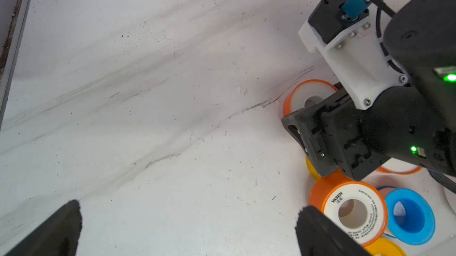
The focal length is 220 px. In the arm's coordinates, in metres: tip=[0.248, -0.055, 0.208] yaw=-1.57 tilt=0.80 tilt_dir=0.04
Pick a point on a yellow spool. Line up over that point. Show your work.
Yellow spool: at (383, 247)
Going straight down, the gripper lands at: (203, 190)
Offset right in the picture ~ 0.199 m
Offset up in the picture ~ -0.054 m
Picture right, in the arm's axes = (cos(yaw), sin(yaw)) = (cos(-1.57), sin(-1.57)) = (0.001, -1.000)
Picture up, in the arm's axes = (-sin(yaw), cos(yaw)) = (1.000, 0.001)
Move = offset right * picture right + offset up * picture up = 0.199 * (0.001, -1.000) + (-0.054) * (1.000, 0.001) = (-0.054, -0.199) m
Target = tip + move = (0.248, -0.055) + (-0.054, -0.199) = (0.194, -0.254) m
Length of the move = sqrt((-0.054)**2 + (-0.199)**2) = 0.206 m
Lined up before the move (within 0.02 m)? 0.206 >= 0.02, so no
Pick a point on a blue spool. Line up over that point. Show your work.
Blue spool: at (412, 228)
Going straight down, the gripper lands at: (203, 190)
Offset right in the picture ~ 0.236 m
Offset up in the picture ~ -0.037 m
Picture right, in the arm's axes = (cos(yaw), sin(yaw)) = (cos(-1.57), sin(-1.57)) = (0.001, -1.000)
Picture up, in the arm's axes = (-sin(yaw), cos(yaw)) = (1.000, 0.001)
Move = offset right * picture right + offset up * picture up = 0.236 * (0.001, -1.000) + (-0.037) * (1.000, 0.001) = (-0.037, -0.236) m
Target = tip + move = (0.248, -0.055) + (-0.037, -0.236) = (0.211, -0.291) m
Length of the move = sqrt((-0.037)**2 + (-0.236)**2) = 0.239 m
Lined up before the move (within 0.02 m)? 0.239 >= 0.02, so no
